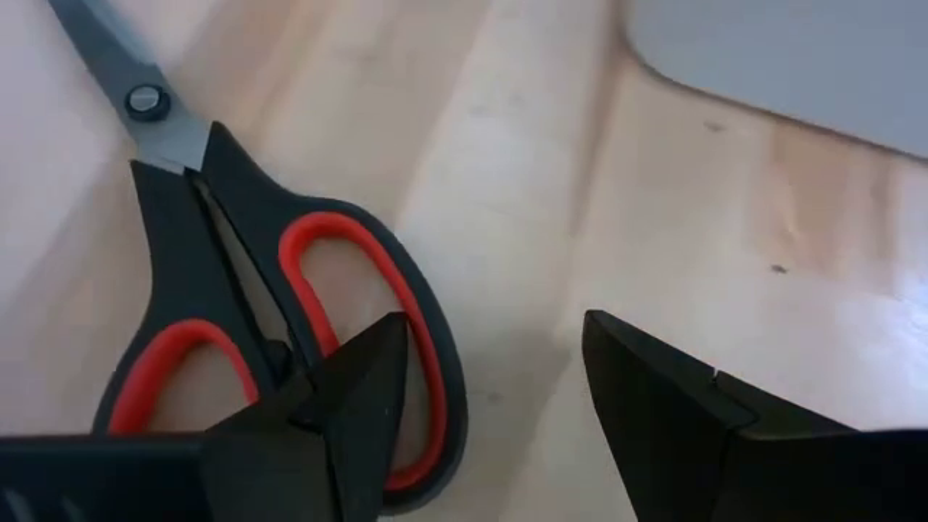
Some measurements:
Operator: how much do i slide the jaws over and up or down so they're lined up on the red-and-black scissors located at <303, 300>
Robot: Left by 45 mm, then up by 10 mm.
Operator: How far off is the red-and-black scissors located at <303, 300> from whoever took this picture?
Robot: 104 mm.
